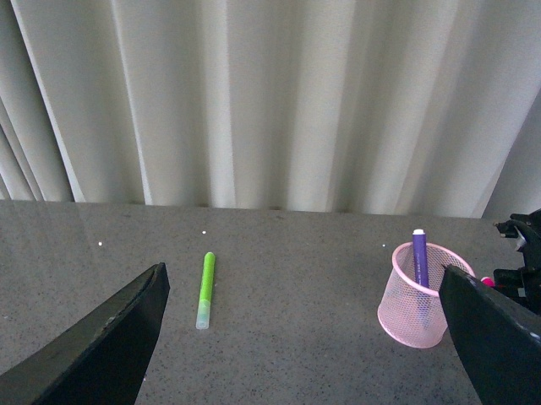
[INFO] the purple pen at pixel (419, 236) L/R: Right
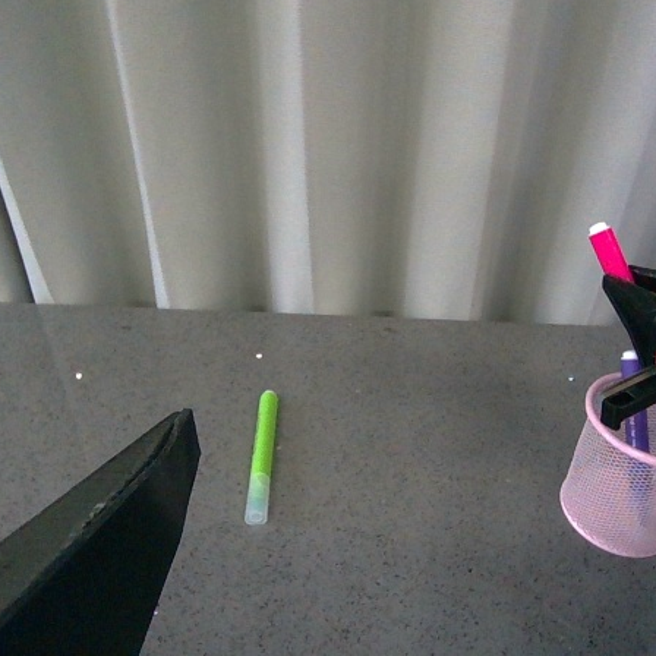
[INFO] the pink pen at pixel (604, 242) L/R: Right
